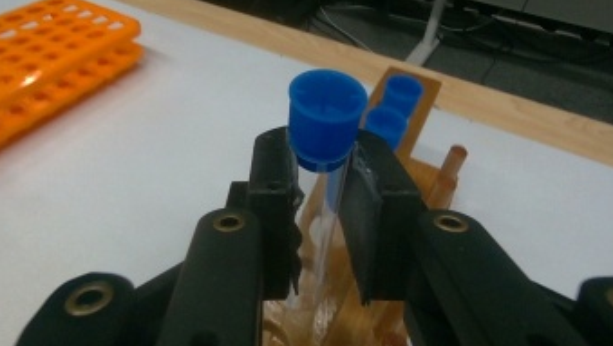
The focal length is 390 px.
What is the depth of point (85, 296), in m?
0.056
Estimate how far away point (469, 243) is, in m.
0.063
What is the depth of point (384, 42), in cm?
175.7
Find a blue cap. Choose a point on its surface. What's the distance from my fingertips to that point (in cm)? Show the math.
Where the fingertips would meet: pixel (308, 163), depth ≈ 11.2 cm
Blue cap: pixel (328, 95), depth ≈ 7.0 cm
Ahead = object depth - fingertip depth = 7.0 - 11.2 = -4.2 cm
Right of the fingertips ≈ 0.0 cm
Down from the fingertips ≈ -1.5 cm
Total distance = √(ahead² + right² + down²) = √((-4.2)² + 0.0² + (-1.5)²) = 4.5 cm
